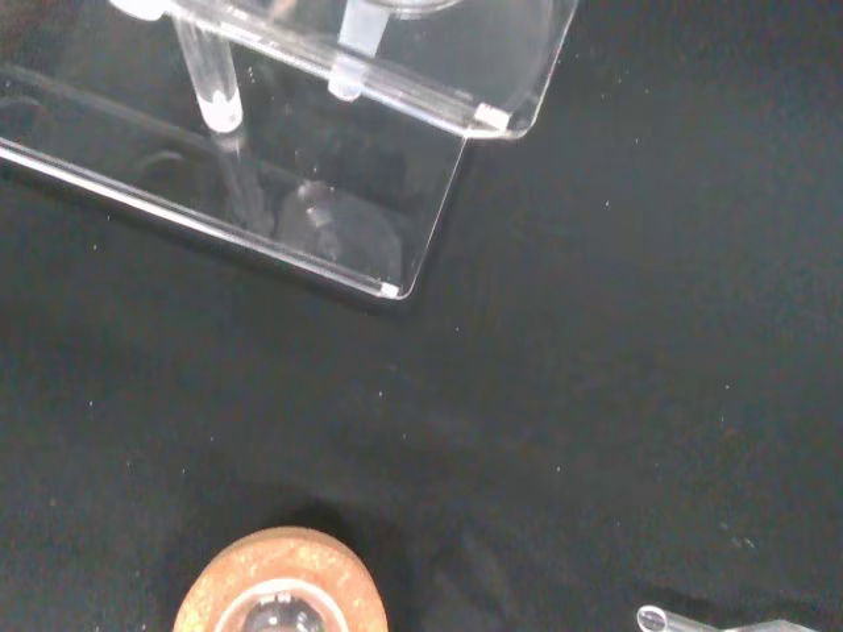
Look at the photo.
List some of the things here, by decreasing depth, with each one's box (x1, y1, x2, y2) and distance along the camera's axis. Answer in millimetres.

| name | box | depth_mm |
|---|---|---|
| clear acrylic tube rack | [0, 0, 577, 300] | 345 |
| round cork ring | [174, 528, 387, 632] | 297 |
| clear glass tube | [174, 16, 244, 133] | 274 |

